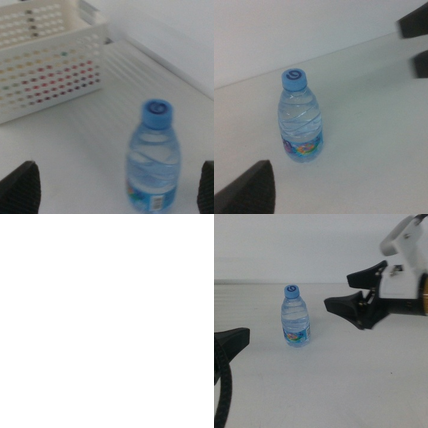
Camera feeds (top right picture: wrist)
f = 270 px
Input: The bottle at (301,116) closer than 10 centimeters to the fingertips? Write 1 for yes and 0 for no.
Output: 0
